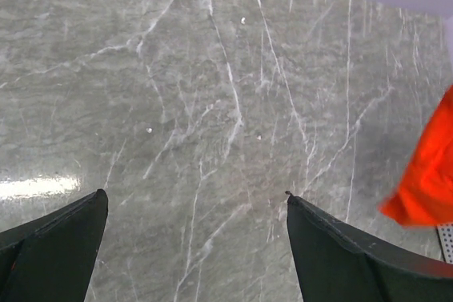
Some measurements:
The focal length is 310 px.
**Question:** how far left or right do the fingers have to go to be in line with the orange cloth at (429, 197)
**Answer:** right by 0.292 meters

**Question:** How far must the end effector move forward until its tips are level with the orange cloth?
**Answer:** 0.146 meters

